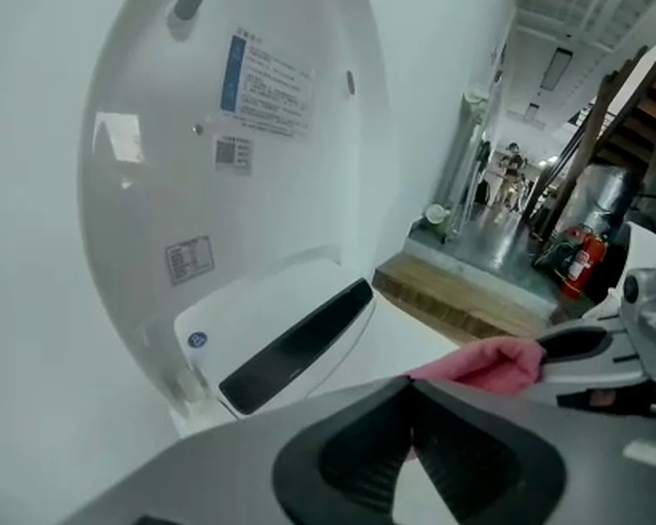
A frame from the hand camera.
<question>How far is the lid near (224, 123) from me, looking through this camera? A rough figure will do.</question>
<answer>0.23 metres</answer>
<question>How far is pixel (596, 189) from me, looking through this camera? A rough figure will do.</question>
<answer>1.18 metres</answer>
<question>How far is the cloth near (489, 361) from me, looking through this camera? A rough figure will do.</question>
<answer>0.11 metres</answer>
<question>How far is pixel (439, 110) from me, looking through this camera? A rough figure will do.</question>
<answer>0.91 metres</answer>
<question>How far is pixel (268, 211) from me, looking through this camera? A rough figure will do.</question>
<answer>0.31 metres</answer>
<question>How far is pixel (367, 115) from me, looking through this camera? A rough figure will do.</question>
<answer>0.39 metres</answer>
